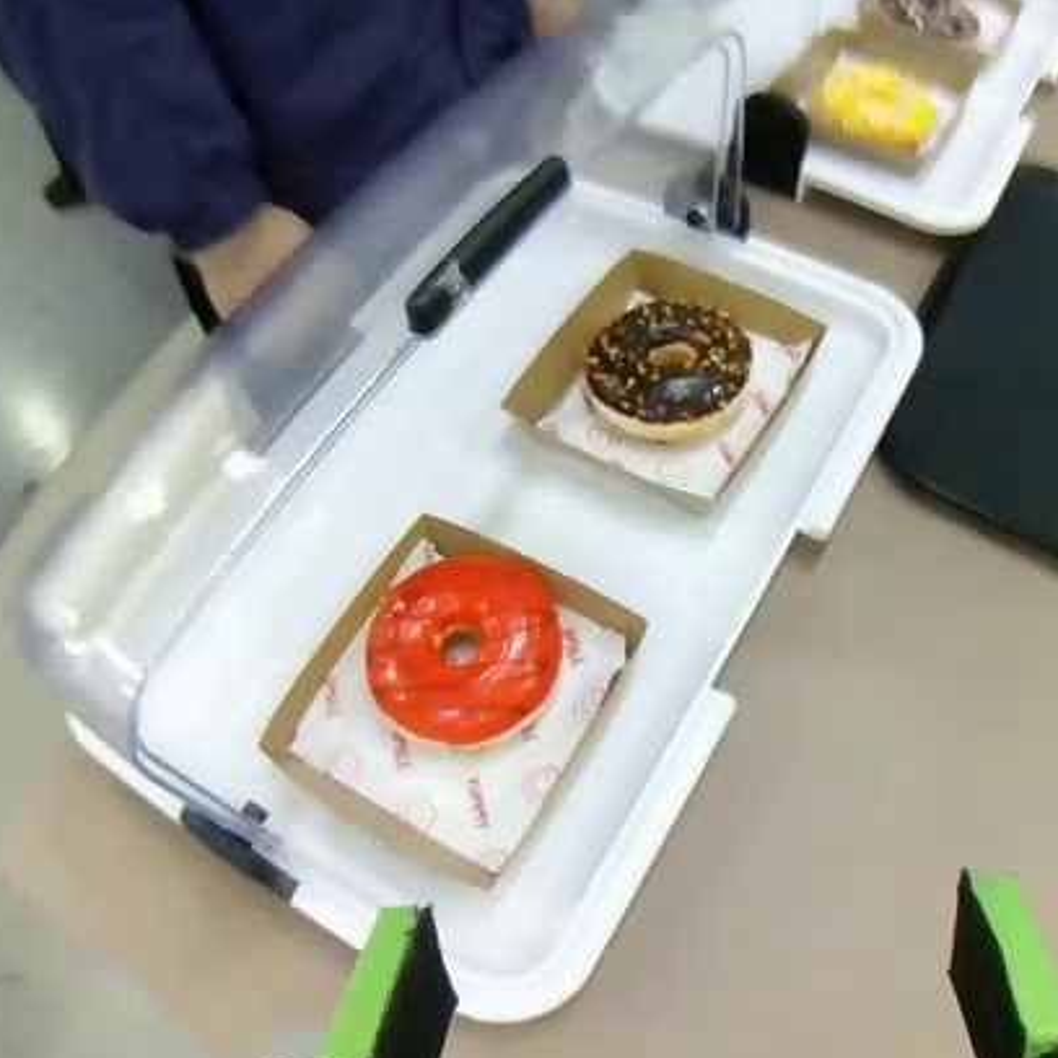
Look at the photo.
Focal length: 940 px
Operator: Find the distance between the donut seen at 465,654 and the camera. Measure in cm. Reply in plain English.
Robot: From the viewpoint of this photo, the donut seen at 465,654 is 45.0 centimetres away.
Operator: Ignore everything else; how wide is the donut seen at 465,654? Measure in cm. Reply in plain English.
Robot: To grasp the donut seen at 465,654, the gripper must open about 9.1 centimetres.
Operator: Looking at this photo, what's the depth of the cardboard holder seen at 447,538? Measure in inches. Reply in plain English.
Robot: The range from the camera to the cardboard holder seen at 447,538 is 18.0 inches.
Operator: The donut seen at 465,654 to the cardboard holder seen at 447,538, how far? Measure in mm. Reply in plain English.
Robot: The estimated distance from the cardboard holder seen at 447,538 to the donut seen at 465,654 is 59 millimetres.
